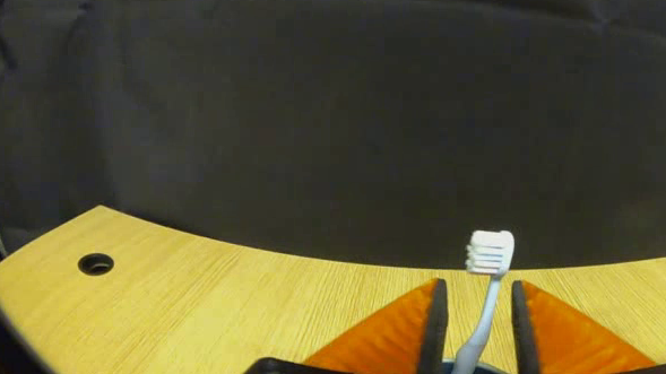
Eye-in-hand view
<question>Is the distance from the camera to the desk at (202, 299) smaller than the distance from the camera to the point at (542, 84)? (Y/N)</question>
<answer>N.</answer>
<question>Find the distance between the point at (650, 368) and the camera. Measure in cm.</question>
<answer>The depth of the point at (650, 368) is 5.3 centimetres.</answer>
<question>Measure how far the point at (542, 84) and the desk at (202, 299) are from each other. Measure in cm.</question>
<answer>The desk at (202, 299) lies at a distance from the point at (542, 84) of about 40.0 centimetres.</answer>
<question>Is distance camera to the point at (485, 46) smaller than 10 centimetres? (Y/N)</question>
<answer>N.</answer>
